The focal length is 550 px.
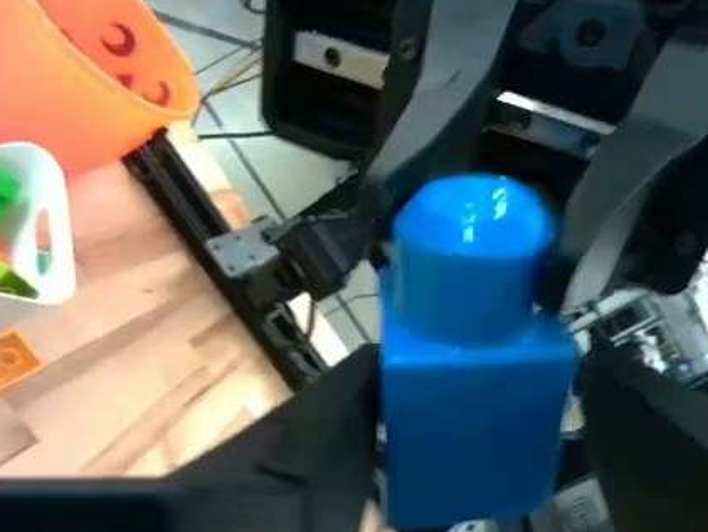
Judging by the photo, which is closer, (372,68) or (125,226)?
(372,68)

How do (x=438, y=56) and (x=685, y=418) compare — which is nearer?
(x=685, y=418)

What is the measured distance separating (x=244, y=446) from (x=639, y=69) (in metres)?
0.13

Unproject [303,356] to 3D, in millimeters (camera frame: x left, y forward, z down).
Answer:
(60, 689, 111)

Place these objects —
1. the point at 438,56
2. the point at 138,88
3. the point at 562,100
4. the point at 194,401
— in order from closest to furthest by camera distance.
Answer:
the point at 438,56 < the point at 562,100 < the point at 194,401 < the point at 138,88

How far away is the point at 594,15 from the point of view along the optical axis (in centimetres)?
13.4

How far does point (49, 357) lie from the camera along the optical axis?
44.0 centimetres

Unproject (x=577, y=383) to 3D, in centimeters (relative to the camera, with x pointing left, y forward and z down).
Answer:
(-4.1, 9.4, 2.1)

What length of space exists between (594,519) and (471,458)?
2.41 metres

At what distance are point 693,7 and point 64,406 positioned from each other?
0.45m

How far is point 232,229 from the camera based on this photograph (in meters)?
0.72

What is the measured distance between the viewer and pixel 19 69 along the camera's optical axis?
44.5cm

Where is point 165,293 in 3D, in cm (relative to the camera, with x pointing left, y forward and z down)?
(18.8, 58.4, 2.8)

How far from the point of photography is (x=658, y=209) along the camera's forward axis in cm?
12.2

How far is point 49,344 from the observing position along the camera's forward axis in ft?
1.47

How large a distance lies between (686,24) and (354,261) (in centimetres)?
48.7

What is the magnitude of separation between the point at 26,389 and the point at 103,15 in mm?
360

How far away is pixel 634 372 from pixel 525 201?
33 millimetres

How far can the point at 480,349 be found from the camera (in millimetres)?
84

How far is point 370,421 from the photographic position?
0.09 m

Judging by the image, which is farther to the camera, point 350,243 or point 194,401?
point 350,243

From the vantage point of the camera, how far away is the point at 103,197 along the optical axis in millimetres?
585

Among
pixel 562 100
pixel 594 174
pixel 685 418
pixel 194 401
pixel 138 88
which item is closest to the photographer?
pixel 685 418
